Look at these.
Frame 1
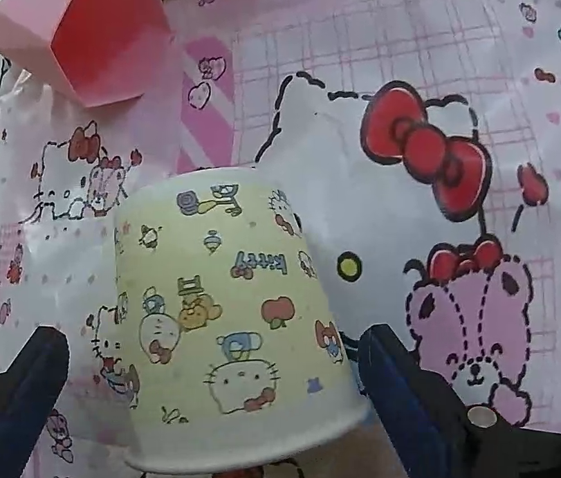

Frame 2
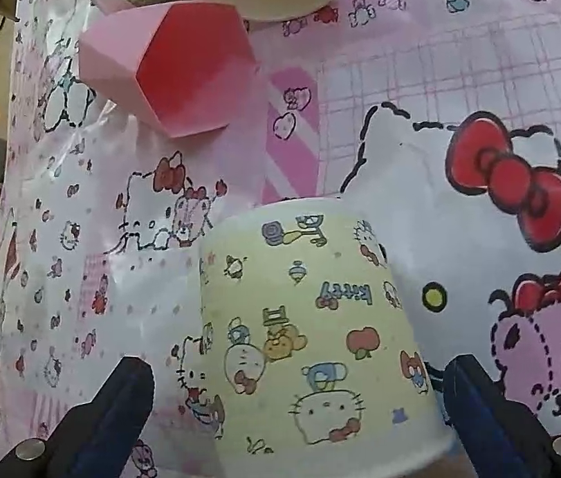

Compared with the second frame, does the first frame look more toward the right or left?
Right.

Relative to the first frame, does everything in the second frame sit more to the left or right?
Right.

